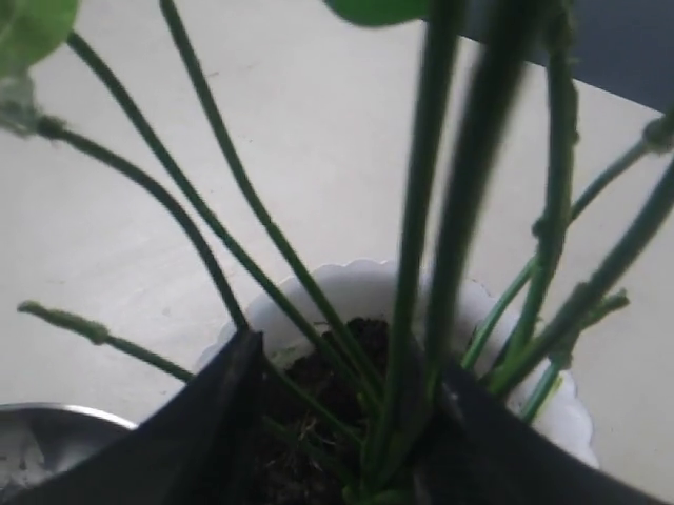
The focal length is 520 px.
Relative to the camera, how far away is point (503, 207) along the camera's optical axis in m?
0.330

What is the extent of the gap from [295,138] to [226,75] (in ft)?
0.382

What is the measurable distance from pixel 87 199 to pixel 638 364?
0.355 meters

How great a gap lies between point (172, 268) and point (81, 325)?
5.9 cm

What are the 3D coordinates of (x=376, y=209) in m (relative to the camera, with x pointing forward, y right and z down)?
(0.340, 0.027, -0.013)

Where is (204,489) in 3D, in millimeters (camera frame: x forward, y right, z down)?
(68, -17, 34)

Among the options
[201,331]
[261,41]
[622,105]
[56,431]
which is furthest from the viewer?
[261,41]

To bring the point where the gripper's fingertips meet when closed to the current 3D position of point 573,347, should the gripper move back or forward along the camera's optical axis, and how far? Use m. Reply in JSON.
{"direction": "forward", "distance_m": 0.142}

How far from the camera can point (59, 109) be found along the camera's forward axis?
1.480ft

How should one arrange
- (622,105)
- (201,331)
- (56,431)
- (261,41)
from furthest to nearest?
1. (261,41)
2. (622,105)
3. (201,331)
4. (56,431)

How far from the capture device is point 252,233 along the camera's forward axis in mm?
337

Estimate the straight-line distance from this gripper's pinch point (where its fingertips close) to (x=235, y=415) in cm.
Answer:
3.6

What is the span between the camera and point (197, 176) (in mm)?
379

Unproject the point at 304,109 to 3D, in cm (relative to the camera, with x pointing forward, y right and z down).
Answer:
(42.1, -2.5, -9.7)

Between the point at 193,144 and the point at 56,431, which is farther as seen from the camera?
the point at 193,144

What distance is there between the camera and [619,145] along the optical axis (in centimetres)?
35.8

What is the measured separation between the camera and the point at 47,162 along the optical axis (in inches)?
15.89

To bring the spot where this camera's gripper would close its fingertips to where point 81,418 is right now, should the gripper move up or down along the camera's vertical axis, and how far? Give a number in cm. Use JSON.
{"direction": "down", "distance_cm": 5.1}

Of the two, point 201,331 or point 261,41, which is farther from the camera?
point 261,41

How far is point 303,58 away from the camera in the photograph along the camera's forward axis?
475mm

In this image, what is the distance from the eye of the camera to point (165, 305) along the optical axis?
0.305 metres

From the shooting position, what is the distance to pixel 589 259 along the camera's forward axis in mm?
297

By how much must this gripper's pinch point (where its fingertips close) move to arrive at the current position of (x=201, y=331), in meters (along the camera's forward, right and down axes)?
(0.171, -0.074, 0.025)

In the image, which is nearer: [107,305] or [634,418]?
[634,418]

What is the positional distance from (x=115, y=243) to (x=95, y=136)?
12.7cm

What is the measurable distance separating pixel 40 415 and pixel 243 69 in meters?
0.332

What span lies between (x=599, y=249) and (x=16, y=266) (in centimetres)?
35.6
